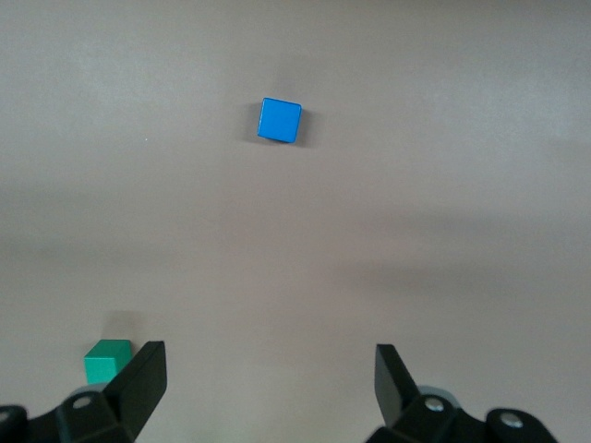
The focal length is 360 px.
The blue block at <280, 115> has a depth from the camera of 45.4 cm.
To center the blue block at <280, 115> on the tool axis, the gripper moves 0.9 cm left and 16.1 cm up.
